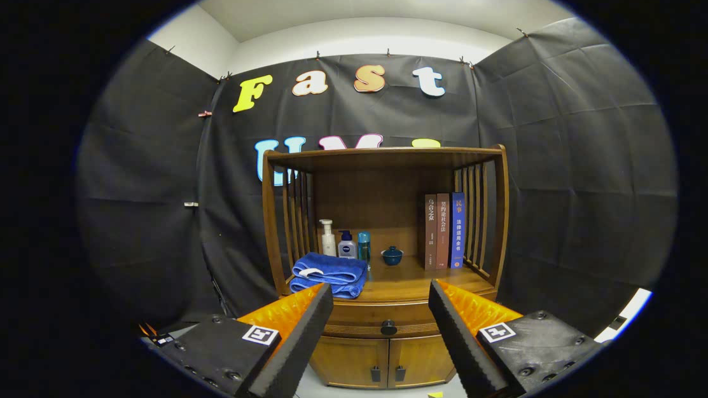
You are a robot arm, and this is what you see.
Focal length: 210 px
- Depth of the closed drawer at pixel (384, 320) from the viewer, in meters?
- ~0.406 m
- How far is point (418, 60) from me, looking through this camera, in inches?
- ~44.1 in
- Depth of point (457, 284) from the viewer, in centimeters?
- ~45.2 cm
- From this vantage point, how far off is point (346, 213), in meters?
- ~0.774 m
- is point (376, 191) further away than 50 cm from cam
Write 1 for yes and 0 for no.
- 1
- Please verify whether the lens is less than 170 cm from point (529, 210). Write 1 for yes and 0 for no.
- 1
